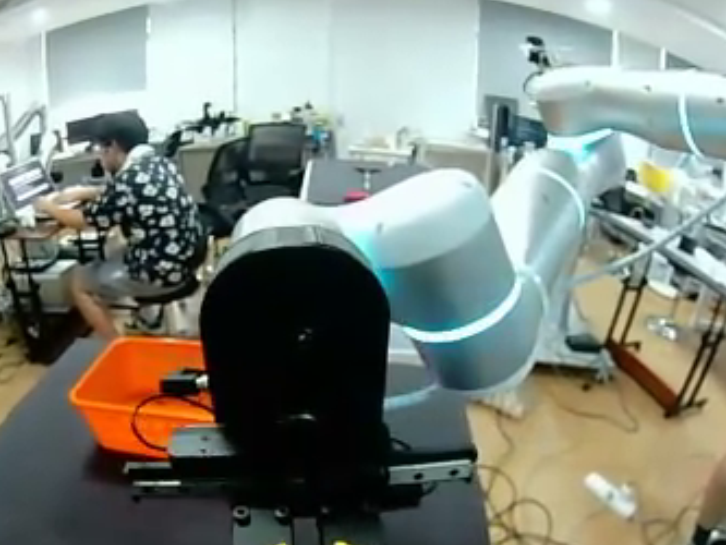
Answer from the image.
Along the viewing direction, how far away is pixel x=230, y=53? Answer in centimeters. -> about 464.7 cm
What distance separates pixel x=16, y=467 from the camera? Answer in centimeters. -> about 44.2 cm
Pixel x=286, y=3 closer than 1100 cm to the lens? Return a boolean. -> true
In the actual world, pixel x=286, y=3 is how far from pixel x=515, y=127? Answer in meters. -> about 2.777 m
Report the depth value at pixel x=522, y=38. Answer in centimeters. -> about 455.8 cm
